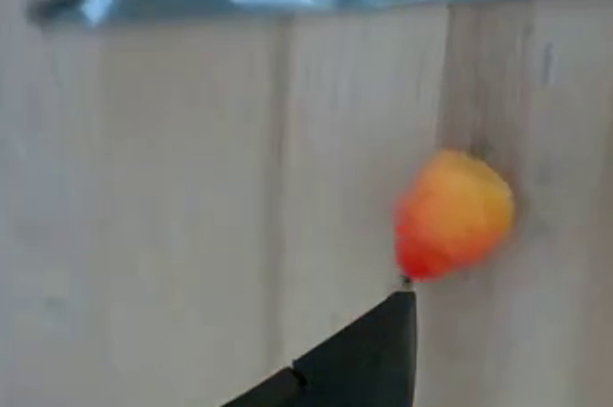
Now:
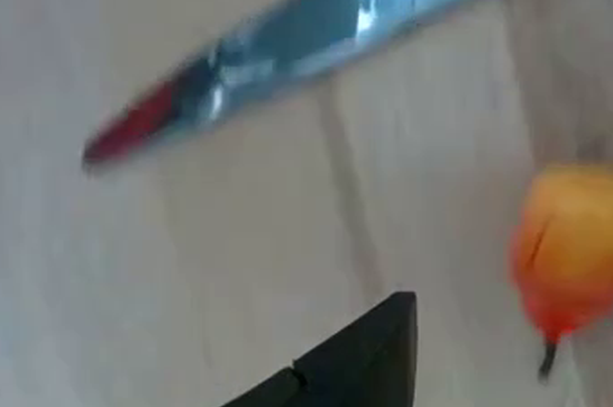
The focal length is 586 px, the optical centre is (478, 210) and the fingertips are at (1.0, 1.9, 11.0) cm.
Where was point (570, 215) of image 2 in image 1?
[451, 192]
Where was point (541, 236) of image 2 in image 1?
[423, 202]
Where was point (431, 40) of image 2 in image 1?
[384, 23]
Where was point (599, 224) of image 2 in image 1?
[470, 204]
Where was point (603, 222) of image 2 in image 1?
[473, 204]
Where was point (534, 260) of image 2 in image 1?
[414, 219]
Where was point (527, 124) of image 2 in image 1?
[439, 112]
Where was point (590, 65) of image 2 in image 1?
[499, 83]
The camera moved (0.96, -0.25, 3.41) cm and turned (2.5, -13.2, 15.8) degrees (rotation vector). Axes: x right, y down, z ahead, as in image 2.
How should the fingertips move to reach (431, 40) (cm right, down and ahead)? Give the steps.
Match in image 1: (384, 23)
Lens distortion: small
With the camera's turn undone = (384, 23) rotated by (-2.5, 13.2, -15.8) degrees = (476, 67)
Parallax in x = 476 - 431 = 45 px
Pixels from centre = 476 - 478 = -2 px
Depth = (focal length · move right - pixels from centre · move ahead) / parallax = (586 · 0.96 - (-2) · 3.41) / 45 = (562.56 - (-6.82)) / 45 = 569.38 / 45 = 12.7 cm
Right of the camera = (x - centre x) · depth / focal length = (431 - 478) · 12.7 / 586 = -1.0 cm
Down from the camera = (y - centre y) · depth / focal length = (40 - 210) · 12.7 / 586 = -3.7 cm
From the fingertips = (right, down, depth) - fingertips = (-1.0, -3.7, 12.7) - (1.0, 1.9, 11.0) = (-2.0, -5.6, 1.7) cm
If I closed now, would that point be between the fingertips? no
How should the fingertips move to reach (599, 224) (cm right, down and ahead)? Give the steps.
Match in image 1: (470, 204)
Lens distortion: small, but the shift is too small to rely on once the turn is undone
Estimated depth ≈ 10.6 cm
Right of the camera = (x - centre x) · depth / focal length = (599 - 478) · 10.6 / 586 = 2.2 cm
Down from the camera = (y - centre y) · depth / focal length = (224 - 210) · 10.6 / 586 = 0.3 cm
From the fingertips = (right, down, depth) - fingertips = (2.2, 0.3, 10.6) - (1.0, 1.9, 11.0) = (1.2, -1.6, -0.4) cm
If I closed now, would that point be between the fingertips? maybe
